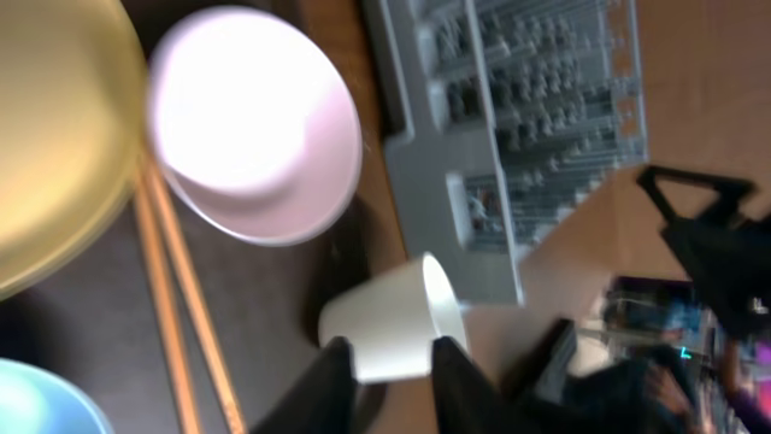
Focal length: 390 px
Query: my fingertips and the yellow plate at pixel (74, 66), less than 0.097 m apart?
Result: no
Query: Distance between end-effector fingertips and the white-pink bowl at pixel (255, 133)? Report lengths in m. Round it.
Result: 0.19 m
Query: Distance and direction, both horizontal and vertical, from the gripper's aim to the blue bowl at pixel (46, 408)? Report lengths in m. Round it.
Result: 0.14 m left, then 0.07 m down
Query: remaining end effector advance to the blue bowl at pixel (46, 408)? Report lengths in m. Round it.
Result: 0.04 m
